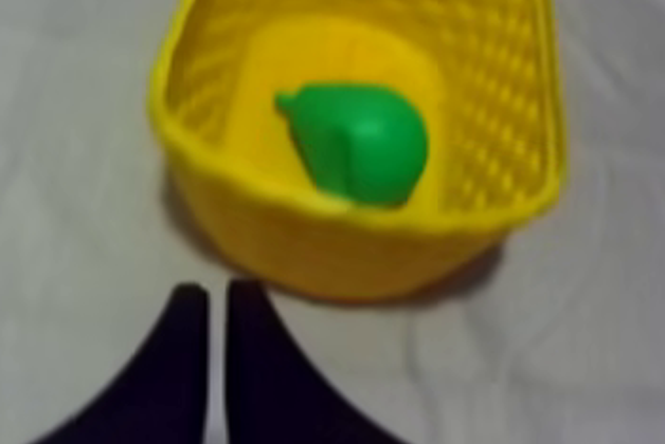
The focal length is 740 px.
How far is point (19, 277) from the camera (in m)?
0.354
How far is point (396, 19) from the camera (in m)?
0.454
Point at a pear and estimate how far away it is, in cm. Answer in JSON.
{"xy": [360, 135], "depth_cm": 37.8}
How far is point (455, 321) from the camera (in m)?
0.358
